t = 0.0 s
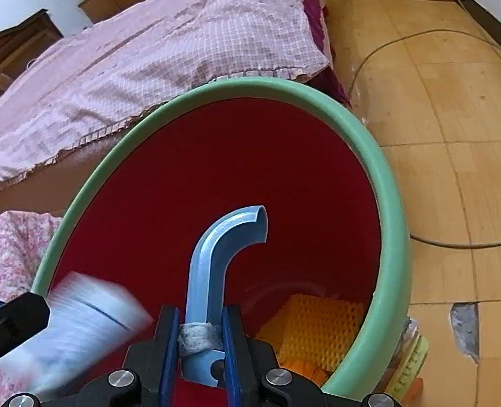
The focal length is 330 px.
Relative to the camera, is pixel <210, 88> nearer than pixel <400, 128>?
Yes.
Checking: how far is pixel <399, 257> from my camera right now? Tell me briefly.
Its depth is about 11.7 cm.
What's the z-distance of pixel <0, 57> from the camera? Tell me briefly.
The depth is 182.3 cm.
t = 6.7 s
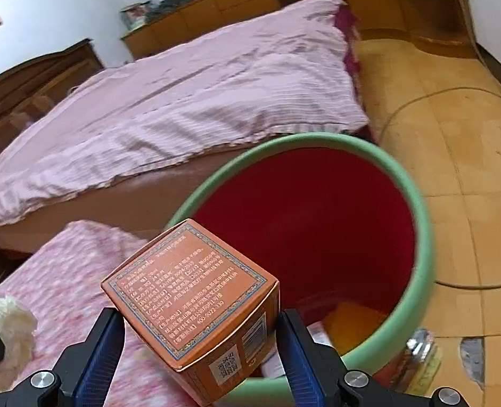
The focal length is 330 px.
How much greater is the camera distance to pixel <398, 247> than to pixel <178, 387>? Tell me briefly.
Depth difference is 8.1 cm.
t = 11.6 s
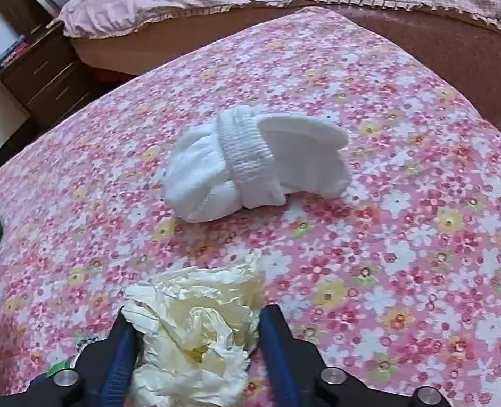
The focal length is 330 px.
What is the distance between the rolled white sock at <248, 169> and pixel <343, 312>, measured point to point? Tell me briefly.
My estimate is 6.8 cm.
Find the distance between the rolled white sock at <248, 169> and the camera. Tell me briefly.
The camera is 13.6 cm from the rolled white sock at <248, 169>.
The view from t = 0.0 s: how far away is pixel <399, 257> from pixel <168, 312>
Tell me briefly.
Looks like 8.8 cm.
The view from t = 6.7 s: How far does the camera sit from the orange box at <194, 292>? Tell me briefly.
That's 10.2 cm.
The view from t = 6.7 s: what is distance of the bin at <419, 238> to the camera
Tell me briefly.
Roughly 20.3 cm.
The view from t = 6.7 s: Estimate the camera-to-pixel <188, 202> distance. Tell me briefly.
It's about 33.3 cm away.
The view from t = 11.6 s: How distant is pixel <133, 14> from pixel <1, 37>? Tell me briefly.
About 105.8 cm.
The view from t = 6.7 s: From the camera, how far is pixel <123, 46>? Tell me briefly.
I'd say 309.0 cm.
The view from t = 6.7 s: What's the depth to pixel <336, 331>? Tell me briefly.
Its depth is about 38.5 cm.
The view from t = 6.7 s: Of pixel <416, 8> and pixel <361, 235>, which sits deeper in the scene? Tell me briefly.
That's pixel <416, 8>.
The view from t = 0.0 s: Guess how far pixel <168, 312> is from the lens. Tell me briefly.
Roughly 10.6 cm.
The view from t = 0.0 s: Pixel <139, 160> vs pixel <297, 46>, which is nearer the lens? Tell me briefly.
Pixel <139, 160>, by the look of it.
